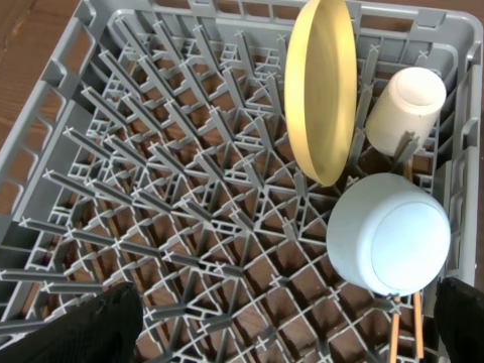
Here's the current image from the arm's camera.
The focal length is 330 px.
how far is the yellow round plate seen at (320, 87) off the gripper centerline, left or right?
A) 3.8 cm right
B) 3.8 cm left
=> A
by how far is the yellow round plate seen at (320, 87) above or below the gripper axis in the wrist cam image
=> 1.0 cm up
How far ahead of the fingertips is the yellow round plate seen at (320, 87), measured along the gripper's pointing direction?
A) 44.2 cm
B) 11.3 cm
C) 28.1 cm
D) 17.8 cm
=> C
